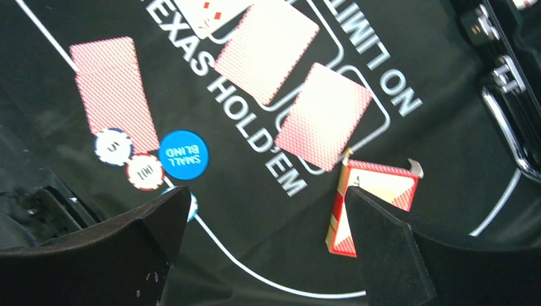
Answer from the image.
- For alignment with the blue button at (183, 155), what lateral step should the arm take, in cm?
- 8.5 cm left
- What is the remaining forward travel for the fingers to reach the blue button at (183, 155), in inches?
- roughly 3.9 in
